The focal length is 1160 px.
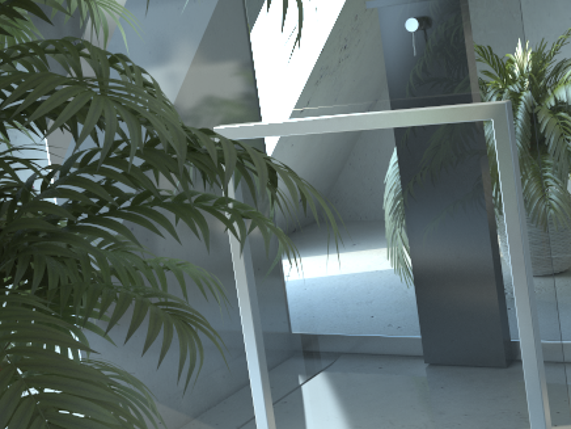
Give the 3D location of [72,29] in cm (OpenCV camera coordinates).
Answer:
(-50, -44, 270)

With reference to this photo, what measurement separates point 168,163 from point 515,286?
1.04 meters

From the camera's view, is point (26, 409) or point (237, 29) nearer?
point (26, 409)

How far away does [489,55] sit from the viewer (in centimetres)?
221

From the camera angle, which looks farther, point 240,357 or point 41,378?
point 240,357

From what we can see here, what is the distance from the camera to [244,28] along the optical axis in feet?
8.09

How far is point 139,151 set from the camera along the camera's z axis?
1.29m

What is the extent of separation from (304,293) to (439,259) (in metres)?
0.33

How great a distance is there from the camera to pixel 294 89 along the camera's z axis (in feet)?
8.00

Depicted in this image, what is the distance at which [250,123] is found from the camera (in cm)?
236

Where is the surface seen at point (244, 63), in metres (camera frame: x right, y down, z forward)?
(-0.09, -0.32, 2.49)

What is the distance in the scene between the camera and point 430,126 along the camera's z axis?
2304 millimetres

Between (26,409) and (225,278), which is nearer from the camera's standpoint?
(26,409)

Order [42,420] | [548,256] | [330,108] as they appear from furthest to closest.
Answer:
[330,108]
[548,256]
[42,420]

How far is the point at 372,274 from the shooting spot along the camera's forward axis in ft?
8.01

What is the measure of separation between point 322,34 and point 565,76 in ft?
3.43

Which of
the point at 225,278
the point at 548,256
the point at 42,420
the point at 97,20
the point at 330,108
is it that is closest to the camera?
the point at 42,420

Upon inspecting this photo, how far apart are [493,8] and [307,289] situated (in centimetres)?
73

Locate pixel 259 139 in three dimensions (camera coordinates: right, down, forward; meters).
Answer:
(-0.06, -0.16, 2.51)

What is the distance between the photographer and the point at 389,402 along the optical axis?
249 cm

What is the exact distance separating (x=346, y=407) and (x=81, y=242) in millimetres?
1371

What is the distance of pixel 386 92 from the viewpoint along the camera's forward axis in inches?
91.9

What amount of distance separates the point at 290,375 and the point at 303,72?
2.21 ft
